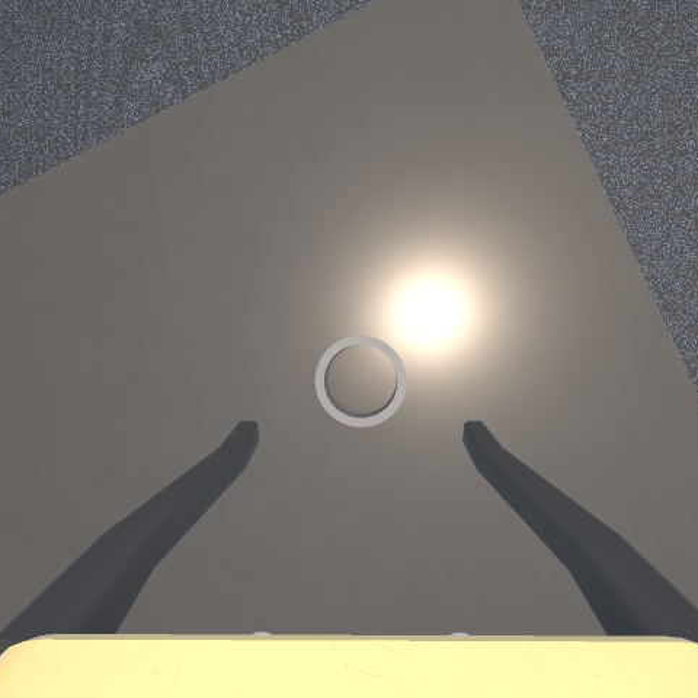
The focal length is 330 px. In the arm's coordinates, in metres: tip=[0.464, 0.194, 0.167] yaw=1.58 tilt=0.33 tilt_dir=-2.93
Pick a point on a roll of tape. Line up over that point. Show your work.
Roll of tape: pixel (345, 413)
Where the gripper would land: (374, 380)
Gap right in the image ≈ -0.029 m
Gap up in the image ≈ -0.033 m
Image right, in the arm's axes = (cos(yaw), sin(yaw)) = (cos(1.58), sin(1.58)) = (-0.009, 1.000)
Image up, in the arm's axes = (-sin(yaw), cos(yaw)) = (-1.000, -0.009)
Move = gap right × image right + gap up × image up = -0.029 × (-0.009, 1.000) + (-0.033) × (-1.000, -0.009) = (0.033, -0.029) m
Target = tip + move = (0.464, 0.194) + (0.033, -0.029) = (0.497, 0.165) m
Length of the move = √(0.033² + (-0.029)²) = 0.044 m
Lined up to begin with (within 0.02 m)? 0.044 ≥ 0.02, so no
